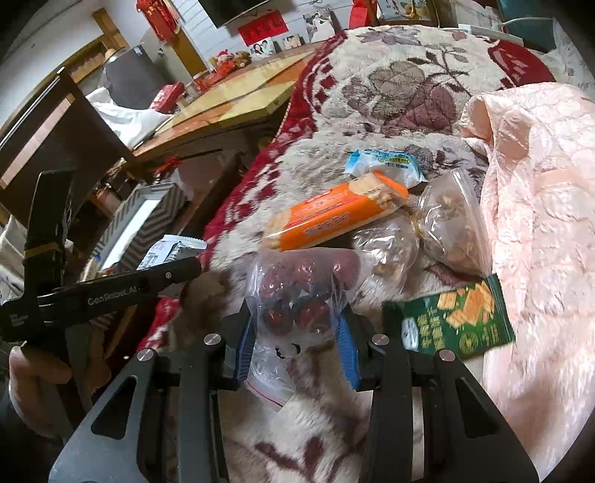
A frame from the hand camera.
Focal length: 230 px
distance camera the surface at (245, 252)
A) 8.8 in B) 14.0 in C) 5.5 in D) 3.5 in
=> A) 8.8 in
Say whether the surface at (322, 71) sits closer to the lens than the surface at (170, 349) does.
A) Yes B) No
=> B) No
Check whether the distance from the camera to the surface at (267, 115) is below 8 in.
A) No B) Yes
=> A) No
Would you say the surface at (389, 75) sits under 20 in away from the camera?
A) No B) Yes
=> B) Yes
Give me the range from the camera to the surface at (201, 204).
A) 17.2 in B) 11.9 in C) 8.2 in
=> B) 11.9 in
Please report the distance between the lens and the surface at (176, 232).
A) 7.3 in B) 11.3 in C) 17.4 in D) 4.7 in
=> B) 11.3 in
